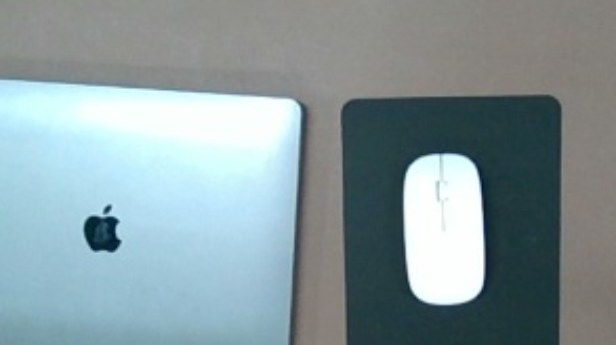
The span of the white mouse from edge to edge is 0.06 m.
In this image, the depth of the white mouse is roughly 0.60 m.
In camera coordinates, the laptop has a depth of 0.63 m.
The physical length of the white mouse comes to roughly 0.11 m.
